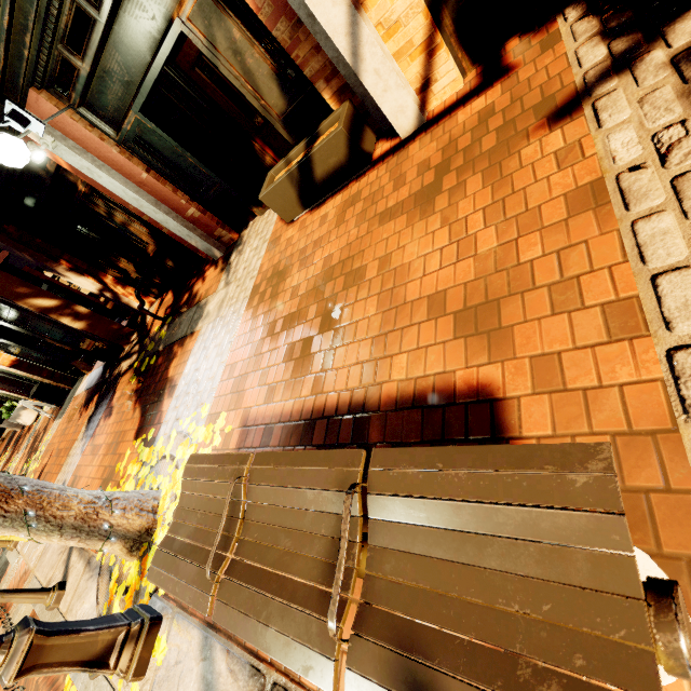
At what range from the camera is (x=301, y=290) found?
3623 millimetres

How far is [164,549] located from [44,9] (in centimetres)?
541

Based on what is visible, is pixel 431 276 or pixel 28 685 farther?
pixel 28 685

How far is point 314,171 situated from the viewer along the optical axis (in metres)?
3.90

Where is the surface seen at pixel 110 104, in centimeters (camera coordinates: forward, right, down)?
(462, -314, -323)

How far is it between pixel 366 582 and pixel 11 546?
9711 millimetres

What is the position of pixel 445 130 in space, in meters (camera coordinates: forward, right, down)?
(3.14, 0.91, -1.96)

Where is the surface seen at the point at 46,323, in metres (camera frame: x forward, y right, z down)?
(8.24, -7.12, -0.53)

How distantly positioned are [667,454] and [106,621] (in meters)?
3.63

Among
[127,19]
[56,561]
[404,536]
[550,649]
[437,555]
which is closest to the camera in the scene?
[550,649]

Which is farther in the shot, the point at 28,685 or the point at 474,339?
the point at 28,685

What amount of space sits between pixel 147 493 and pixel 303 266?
9.57ft

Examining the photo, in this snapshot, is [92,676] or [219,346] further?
[219,346]

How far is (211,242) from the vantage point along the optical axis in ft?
20.6

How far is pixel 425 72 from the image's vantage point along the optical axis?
322 centimetres

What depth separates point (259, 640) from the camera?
130cm

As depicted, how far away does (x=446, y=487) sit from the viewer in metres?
1.07

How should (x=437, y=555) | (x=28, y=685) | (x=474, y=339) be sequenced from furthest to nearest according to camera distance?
1. (x=28, y=685)
2. (x=474, y=339)
3. (x=437, y=555)

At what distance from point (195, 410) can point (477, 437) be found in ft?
11.1

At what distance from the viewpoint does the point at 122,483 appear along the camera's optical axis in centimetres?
458

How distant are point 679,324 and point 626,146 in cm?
110

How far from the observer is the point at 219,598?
153 centimetres

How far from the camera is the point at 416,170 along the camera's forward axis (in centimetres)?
316
